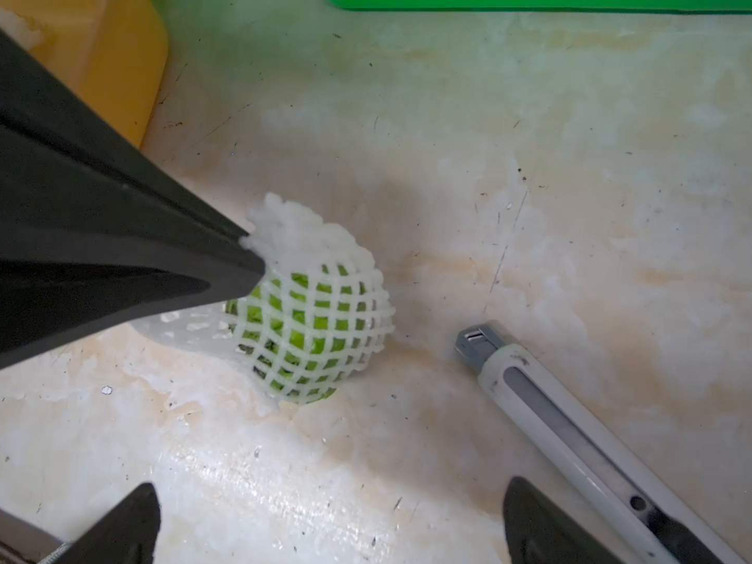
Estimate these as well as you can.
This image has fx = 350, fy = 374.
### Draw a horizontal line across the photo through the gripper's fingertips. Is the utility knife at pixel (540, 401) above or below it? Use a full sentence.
The utility knife at pixel (540, 401) appears above the gripper's fingertips in the photo.

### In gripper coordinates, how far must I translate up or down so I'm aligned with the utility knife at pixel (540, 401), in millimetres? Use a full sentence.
The TCP, moving up or down in the end effector's frame to center on the utility knife at pixel (540, 401), needs to go 25mm down.

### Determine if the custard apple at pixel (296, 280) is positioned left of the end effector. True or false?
True

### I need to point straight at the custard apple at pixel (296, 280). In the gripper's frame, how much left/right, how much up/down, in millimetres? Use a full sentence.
The alignment correction needed for the custard apple at pixel (296, 280) in the end effector's frame is 11mm left and 40mm up.

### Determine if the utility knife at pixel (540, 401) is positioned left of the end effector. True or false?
False

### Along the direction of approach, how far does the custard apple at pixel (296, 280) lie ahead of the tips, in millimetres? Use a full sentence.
The custard apple at pixel (296, 280) lies ahead of the gripper tips, along the gripper axis, by 54mm.

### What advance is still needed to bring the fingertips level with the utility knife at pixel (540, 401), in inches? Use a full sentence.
Moving straight along its axis, the tool tip reaches the level of the utility knife at pixel (540, 401) after 2.8in.

